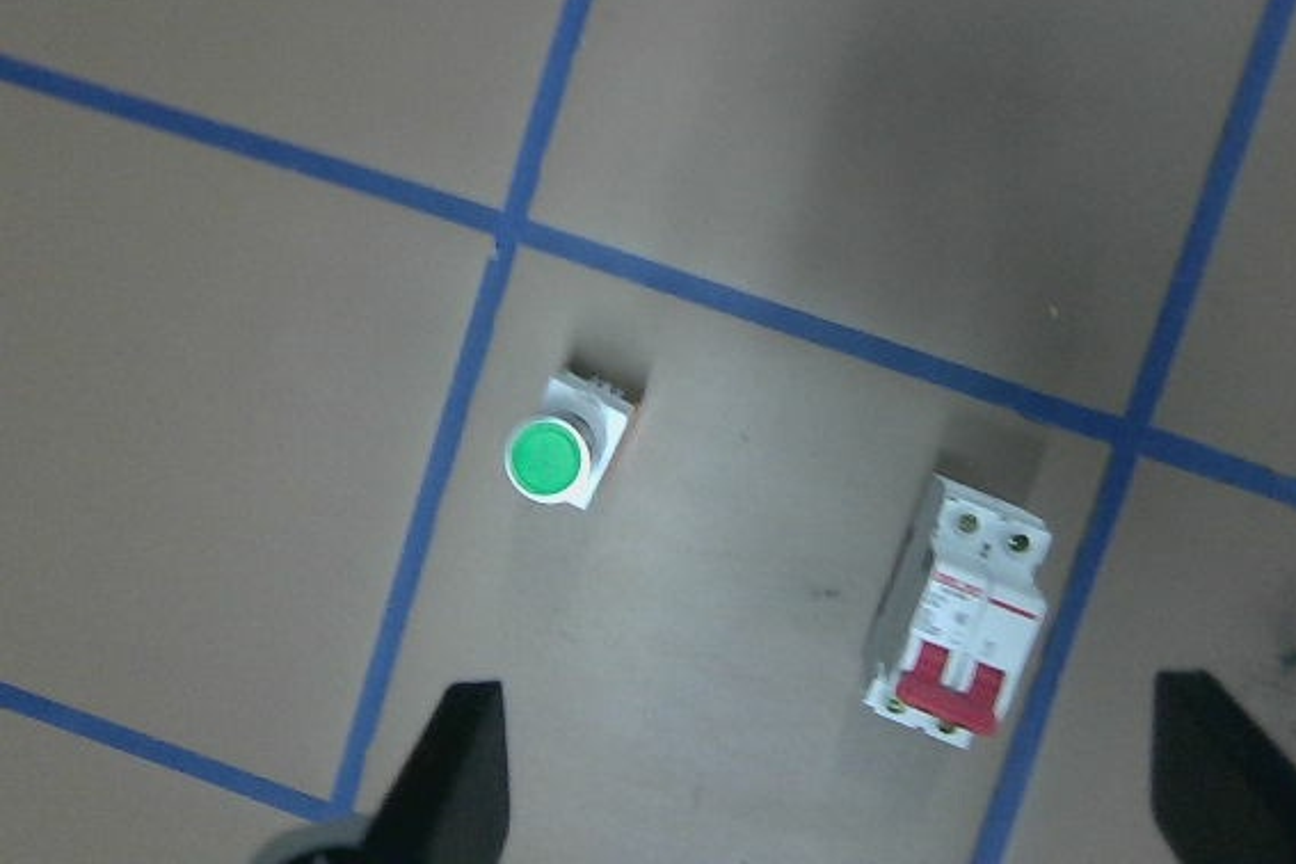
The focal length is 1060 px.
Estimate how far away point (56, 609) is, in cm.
41.5
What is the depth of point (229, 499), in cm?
40.7
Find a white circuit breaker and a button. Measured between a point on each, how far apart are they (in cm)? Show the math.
White circuit breaker: pixel (961, 613), depth: about 31.9 cm
Button: pixel (554, 456), depth: about 33.4 cm
Gap across the image: about 13.3 cm
Depth gap = 33.4 - 31.9 = 1.5 cm
Total distance = sqrt(gap across the image^2 + depth gap^2) = sqrt(13.3^2 + 1.5^2) = 13.4 cm
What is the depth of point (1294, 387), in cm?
37.5
